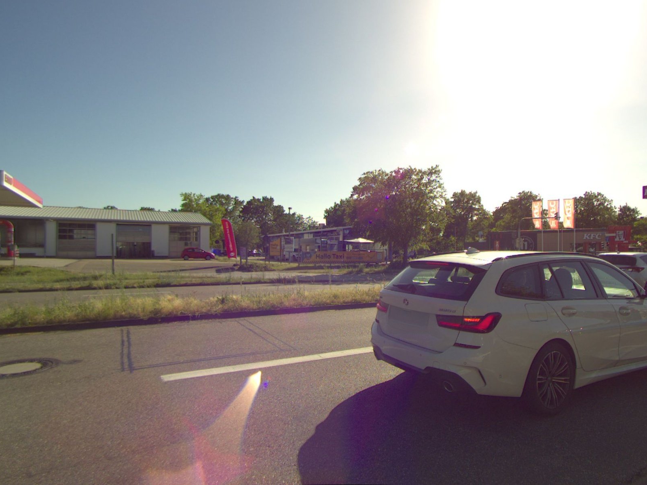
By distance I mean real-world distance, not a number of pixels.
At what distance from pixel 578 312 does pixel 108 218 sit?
55688mm

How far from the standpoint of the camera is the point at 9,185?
29.7 metres

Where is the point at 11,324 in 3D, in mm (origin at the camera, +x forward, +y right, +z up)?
(6921, -5113, -1304)

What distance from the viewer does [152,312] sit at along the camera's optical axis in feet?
26.3

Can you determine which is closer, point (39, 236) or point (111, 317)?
point (111, 317)

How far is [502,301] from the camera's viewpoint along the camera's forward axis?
11.1 feet

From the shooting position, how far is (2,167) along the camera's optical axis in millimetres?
27810

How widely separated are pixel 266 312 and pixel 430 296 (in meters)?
5.83

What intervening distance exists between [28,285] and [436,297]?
1943 cm

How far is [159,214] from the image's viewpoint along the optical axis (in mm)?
56129

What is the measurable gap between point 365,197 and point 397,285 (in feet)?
98.1

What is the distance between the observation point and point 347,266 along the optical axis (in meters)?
30.2

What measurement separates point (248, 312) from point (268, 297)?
2.47 feet

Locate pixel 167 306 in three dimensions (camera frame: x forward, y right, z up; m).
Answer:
(8.25, -3.13, -1.24)

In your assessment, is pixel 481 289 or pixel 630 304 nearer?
pixel 481 289

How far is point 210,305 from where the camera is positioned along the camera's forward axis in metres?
8.66

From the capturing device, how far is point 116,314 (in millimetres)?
7881

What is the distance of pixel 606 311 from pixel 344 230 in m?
42.4

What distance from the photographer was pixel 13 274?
2136 centimetres

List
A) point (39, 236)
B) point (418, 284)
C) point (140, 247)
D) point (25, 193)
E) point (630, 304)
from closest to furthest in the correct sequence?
point (418, 284)
point (630, 304)
point (25, 193)
point (39, 236)
point (140, 247)

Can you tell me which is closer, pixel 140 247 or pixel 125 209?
pixel 140 247

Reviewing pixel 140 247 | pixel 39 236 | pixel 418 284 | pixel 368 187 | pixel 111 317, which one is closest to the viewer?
pixel 418 284

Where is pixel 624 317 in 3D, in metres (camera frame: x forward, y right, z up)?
(4.05, 3.23, -0.77)
